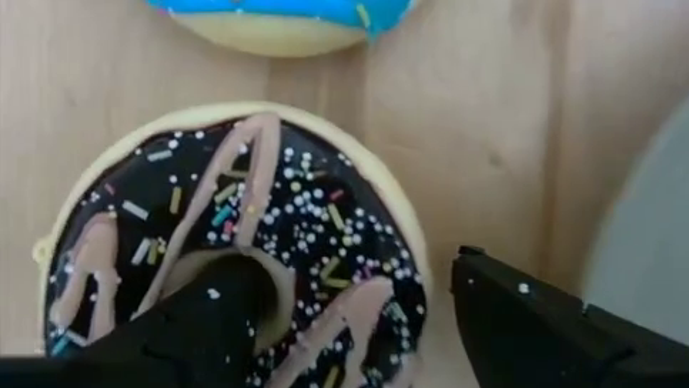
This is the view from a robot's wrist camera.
The actual distance between point (430, 44) and point (509, 74) is close to 20 mm.
In this image, the depth of point (430, 44) is roughly 111 mm.
Relative to the camera, point (470, 267) sits at a depth of 92 mm.
From the camera, point (481, 10) is more distant than point (218, 290) by 32 mm.
Judging by eye, point (375, 57) is 112 mm from the camera.
In this image, the depth of point (270, 63) is roughly 111 mm.
